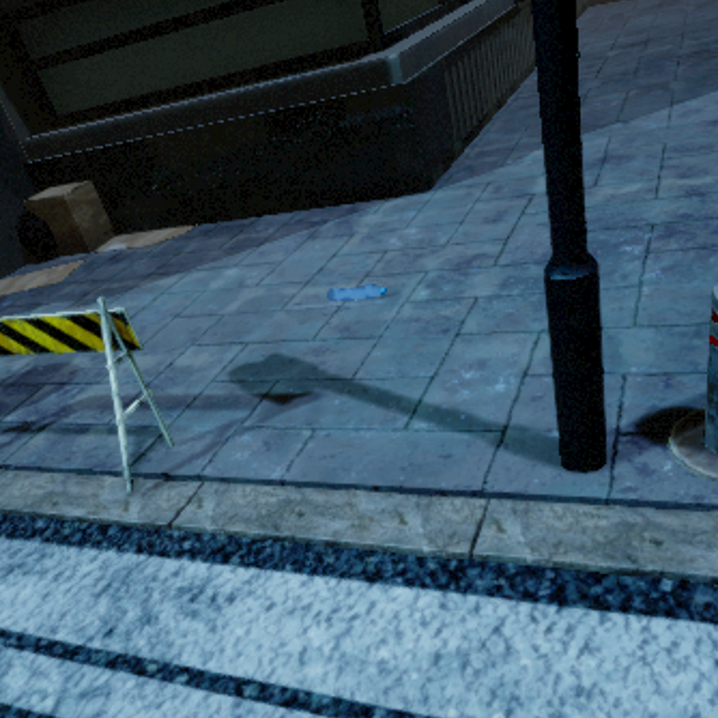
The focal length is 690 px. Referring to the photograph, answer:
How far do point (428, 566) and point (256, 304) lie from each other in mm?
2715

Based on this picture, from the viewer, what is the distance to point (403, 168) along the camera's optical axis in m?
5.82

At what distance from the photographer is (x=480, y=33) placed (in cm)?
730

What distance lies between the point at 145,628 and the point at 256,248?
3850 mm

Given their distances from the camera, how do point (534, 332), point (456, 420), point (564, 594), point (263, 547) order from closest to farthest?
point (564, 594) < point (263, 547) < point (456, 420) < point (534, 332)

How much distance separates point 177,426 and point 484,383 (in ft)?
4.91

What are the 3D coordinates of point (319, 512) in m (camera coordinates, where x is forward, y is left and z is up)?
(2.54, 0.15, -0.59)

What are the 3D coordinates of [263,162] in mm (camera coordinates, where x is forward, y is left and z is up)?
(6242, 820, 1620)

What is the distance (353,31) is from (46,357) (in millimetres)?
3569

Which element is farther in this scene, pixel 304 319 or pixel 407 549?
pixel 304 319

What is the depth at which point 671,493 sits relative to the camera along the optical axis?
2152 millimetres

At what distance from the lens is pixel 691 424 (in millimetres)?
2407

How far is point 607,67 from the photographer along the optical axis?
28.0 ft

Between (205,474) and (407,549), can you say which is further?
(205,474)

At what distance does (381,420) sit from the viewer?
2962mm

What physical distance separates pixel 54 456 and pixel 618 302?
9.40 feet

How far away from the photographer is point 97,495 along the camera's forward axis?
3.03 metres

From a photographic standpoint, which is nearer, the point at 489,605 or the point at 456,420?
the point at 489,605

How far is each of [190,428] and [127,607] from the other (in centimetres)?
109

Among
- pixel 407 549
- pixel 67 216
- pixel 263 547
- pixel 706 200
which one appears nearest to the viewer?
pixel 407 549

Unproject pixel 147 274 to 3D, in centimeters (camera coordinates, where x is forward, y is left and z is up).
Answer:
(580, 173, 64)

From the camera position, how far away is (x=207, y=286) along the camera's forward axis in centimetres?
513

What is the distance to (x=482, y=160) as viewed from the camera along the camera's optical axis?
6312 mm
